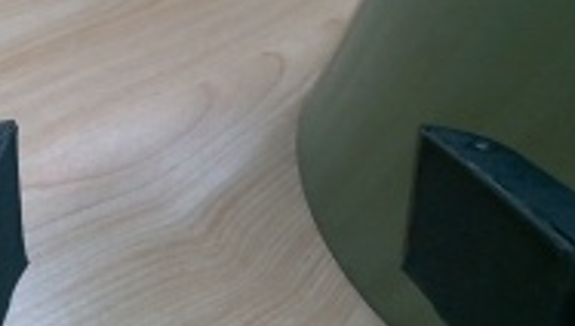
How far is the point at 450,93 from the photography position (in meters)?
0.184

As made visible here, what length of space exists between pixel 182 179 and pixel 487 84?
0.334 feet

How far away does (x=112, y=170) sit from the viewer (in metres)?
0.216

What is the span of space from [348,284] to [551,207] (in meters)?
0.155

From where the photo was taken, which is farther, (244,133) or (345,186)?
(244,133)

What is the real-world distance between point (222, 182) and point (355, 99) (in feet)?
0.175

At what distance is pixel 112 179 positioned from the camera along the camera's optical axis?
0.701 feet

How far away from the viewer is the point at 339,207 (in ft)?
0.754

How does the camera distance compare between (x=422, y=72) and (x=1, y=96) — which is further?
(x=1, y=96)

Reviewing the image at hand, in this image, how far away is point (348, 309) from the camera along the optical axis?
228mm

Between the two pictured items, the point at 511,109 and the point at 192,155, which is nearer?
the point at 511,109

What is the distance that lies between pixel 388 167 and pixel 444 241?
0.112 m

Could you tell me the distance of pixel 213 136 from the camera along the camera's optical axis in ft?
0.804

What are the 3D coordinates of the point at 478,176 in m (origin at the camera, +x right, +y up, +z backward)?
(0.023, -0.002, -0.091)

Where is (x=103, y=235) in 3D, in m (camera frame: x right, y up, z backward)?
(-0.057, -0.022, -0.201)

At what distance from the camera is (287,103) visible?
0.272 m

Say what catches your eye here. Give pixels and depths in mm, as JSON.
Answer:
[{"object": "bin wall", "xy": [490, 72], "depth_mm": 173}]

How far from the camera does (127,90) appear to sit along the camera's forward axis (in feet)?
0.783
